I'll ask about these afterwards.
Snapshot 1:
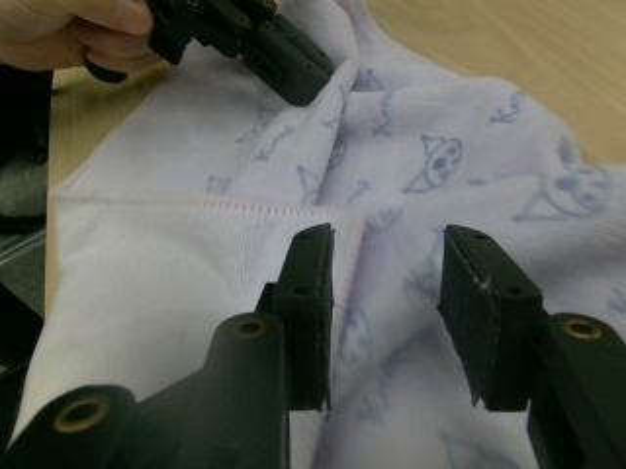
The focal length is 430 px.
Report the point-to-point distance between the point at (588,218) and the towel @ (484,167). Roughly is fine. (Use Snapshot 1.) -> Approximately 2 in
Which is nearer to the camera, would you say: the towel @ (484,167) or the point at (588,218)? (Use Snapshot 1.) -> The point at (588,218)
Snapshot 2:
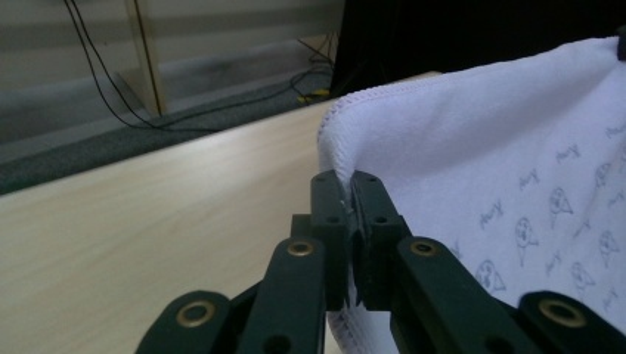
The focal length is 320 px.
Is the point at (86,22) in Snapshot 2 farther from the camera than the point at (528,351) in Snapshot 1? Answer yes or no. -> Yes
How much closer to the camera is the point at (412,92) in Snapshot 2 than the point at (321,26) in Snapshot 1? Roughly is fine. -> 4 in
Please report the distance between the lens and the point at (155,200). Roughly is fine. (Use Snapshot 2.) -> Approximately 13 in
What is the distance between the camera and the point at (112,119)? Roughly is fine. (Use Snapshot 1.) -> Approximately 11 in
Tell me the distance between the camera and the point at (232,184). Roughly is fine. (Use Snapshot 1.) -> Approximately 9 in
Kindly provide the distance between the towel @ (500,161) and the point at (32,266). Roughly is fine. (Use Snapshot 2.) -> Approximately 14 in
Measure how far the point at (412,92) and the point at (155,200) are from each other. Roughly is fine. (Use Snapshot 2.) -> Approximately 11 in
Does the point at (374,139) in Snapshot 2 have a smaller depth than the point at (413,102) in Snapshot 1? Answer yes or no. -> Yes
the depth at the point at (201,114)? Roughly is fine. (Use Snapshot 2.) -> Approximately 61 in
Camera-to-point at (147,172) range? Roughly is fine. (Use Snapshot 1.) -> Approximately 9 in
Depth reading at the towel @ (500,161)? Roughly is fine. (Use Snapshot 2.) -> Approximately 8 in
